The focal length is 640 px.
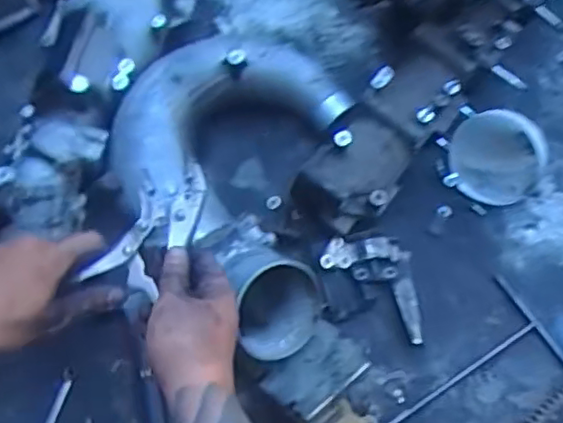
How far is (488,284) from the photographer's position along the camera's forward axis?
3.196 ft

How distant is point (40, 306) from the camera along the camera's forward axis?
46.8cm

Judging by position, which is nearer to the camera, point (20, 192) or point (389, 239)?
point (20, 192)

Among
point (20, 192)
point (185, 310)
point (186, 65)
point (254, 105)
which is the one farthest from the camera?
point (254, 105)

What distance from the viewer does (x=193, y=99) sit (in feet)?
2.972

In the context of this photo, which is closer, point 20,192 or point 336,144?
point 20,192

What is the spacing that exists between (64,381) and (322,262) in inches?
14.82

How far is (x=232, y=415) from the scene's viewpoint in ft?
1.426

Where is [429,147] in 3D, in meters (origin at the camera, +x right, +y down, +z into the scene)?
(0.226, -0.098, 0.986)

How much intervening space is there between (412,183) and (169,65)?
1.286 feet

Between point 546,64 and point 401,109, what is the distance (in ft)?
1.129

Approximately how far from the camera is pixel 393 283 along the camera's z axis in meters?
0.923

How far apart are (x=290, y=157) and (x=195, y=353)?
1.803 feet

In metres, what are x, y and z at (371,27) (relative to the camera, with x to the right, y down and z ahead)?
(0.147, -0.301, 1.050)

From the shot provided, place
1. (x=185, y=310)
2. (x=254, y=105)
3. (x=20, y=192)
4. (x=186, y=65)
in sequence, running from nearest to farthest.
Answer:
1. (x=185, y=310)
2. (x=20, y=192)
3. (x=186, y=65)
4. (x=254, y=105)

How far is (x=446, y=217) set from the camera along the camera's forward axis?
0.994 metres

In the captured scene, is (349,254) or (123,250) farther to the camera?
(349,254)

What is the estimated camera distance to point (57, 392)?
0.824 meters

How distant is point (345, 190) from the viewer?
0.874 meters

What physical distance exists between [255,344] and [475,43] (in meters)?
0.566

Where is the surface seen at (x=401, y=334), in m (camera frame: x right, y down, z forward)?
(0.169, 0.173, 0.911)

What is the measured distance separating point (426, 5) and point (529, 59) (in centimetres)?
19.0

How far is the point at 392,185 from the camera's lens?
934mm
